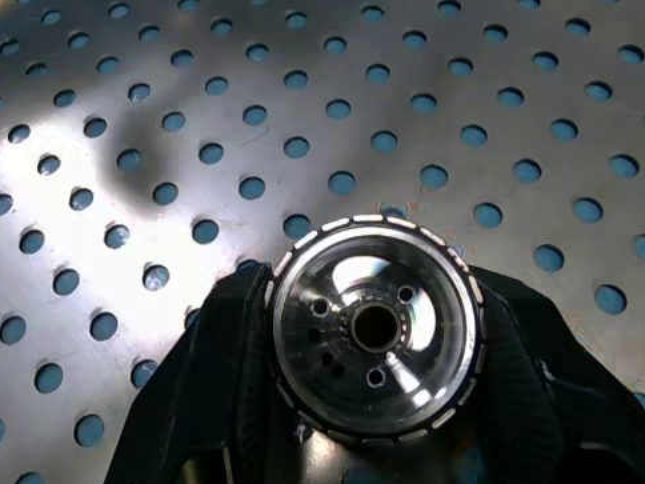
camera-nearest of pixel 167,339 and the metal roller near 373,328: The metal roller near 373,328
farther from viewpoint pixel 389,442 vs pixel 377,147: Pixel 377,147
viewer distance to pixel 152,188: 121 millimeters
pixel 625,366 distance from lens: 102 millimeters
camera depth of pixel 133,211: 119 millimeters
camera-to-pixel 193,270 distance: 113 millimeters
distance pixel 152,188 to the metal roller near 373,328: 66 millimeters
